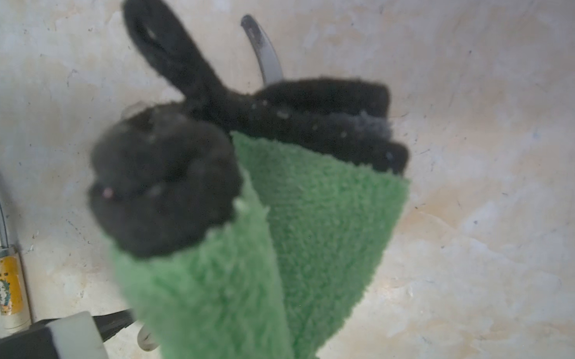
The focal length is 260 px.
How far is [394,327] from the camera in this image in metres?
0.21

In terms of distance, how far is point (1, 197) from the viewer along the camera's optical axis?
0.842ft

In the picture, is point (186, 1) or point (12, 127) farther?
point (12, 127)

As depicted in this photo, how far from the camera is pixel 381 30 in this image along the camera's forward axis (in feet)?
0.58

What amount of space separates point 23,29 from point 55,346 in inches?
10.49

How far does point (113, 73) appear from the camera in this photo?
209 millimetres

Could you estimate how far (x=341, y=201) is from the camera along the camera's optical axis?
65 millimetres

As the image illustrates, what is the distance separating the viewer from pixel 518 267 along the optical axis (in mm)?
191

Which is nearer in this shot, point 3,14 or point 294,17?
point 294,17

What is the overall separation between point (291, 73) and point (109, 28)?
15.9 cm

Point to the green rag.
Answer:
(251, 277)

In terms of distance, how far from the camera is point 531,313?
0.20 metres

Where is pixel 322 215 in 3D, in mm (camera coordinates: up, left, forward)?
(-8, -8, 64)

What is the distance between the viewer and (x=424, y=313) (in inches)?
8.12

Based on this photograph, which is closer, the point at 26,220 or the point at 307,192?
the point at 307,192

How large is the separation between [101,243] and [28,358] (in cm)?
16.8

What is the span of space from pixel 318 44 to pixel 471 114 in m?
0.10

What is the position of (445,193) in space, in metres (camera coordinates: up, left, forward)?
(-0.009, -0.104, 0.189)
